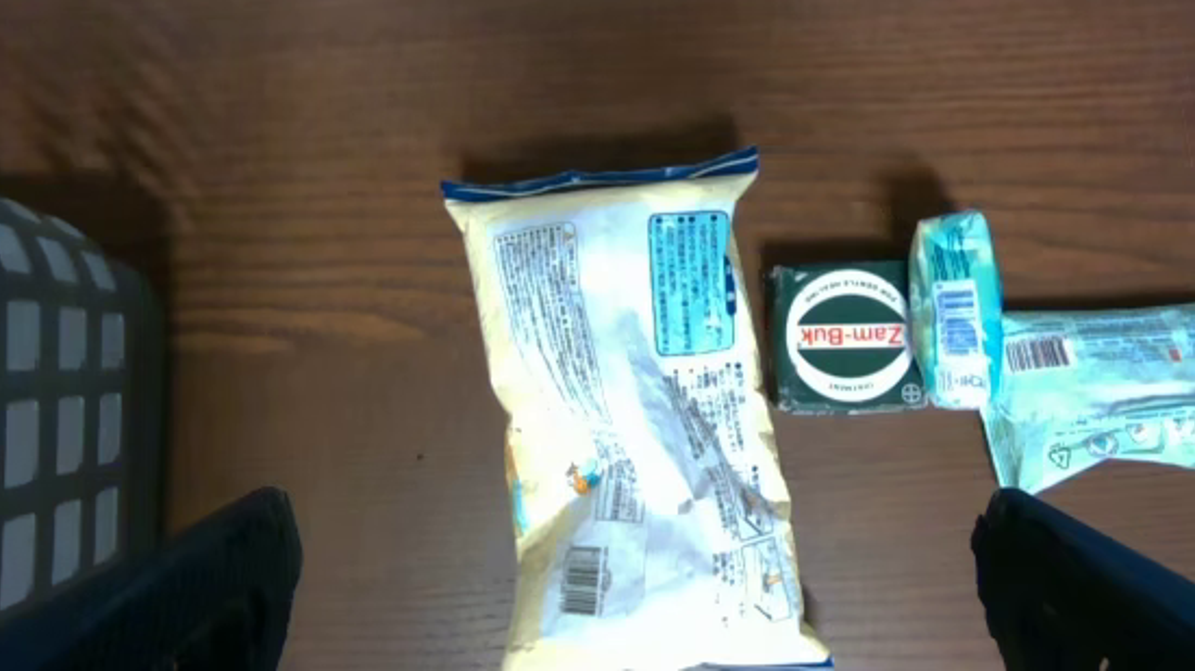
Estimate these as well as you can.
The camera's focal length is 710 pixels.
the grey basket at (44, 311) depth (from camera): 23.3 cm
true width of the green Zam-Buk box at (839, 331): 5.6 cm
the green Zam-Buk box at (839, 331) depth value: 29.7 cm
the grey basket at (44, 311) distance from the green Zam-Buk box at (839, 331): 29.1 cm
